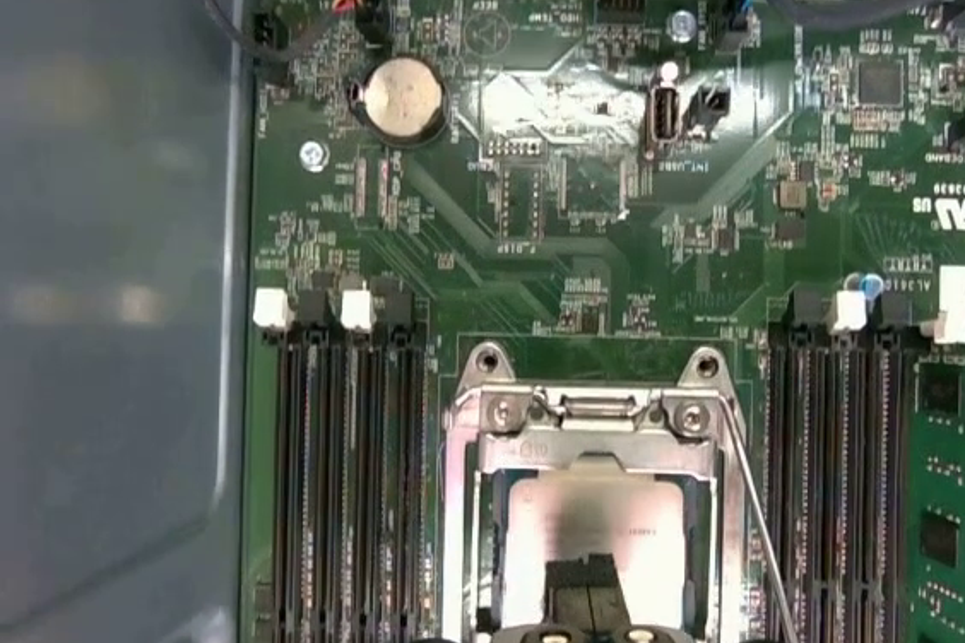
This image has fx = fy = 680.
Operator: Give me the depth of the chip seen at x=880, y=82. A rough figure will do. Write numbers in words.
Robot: seventeen centimetres
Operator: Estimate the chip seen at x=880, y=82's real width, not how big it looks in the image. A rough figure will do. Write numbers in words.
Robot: one centimetre
